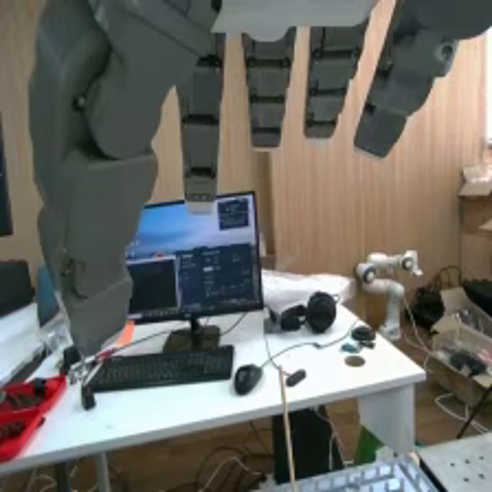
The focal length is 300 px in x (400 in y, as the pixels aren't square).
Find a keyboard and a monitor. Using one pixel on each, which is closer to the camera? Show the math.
Keyboard: at (203, 365), depth ≈ 92.5 cm
Monitor: at (181, 264), depth ≈ 108.2 cm
Compare the depths: 92.5 < 108.2
Closer: keyboard
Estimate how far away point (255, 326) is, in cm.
118.3
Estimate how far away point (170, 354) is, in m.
1.006
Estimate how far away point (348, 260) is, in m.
2.744
